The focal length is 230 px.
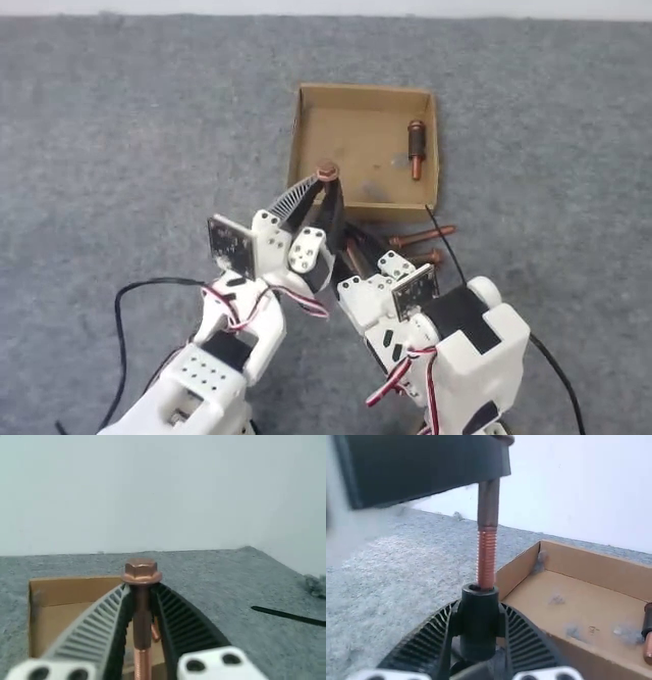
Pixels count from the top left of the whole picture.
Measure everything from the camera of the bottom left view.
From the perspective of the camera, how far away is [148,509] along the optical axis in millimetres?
568

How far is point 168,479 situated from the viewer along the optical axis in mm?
552

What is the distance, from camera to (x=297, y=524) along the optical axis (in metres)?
0.732

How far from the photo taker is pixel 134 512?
0.556 metres

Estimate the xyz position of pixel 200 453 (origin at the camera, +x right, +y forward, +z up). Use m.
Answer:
(0.091, 0.553, 0.255)

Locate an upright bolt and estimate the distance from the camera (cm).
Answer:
(141,574), 11.9 cm

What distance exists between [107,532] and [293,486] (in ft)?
1.942

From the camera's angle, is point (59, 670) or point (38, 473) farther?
point (38, 473)

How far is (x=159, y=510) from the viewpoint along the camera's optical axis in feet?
1.904

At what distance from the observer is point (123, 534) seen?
1.874 ft

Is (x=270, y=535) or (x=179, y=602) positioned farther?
(x=270, y=535)

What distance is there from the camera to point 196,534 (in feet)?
2.176

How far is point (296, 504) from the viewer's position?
0.723 m

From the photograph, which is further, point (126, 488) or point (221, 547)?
point (221, 547)

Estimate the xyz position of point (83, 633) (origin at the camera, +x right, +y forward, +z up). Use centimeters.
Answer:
(-3.0, 8.6, -2.7)

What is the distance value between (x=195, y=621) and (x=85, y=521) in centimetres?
48.1

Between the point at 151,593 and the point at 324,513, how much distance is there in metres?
0.723
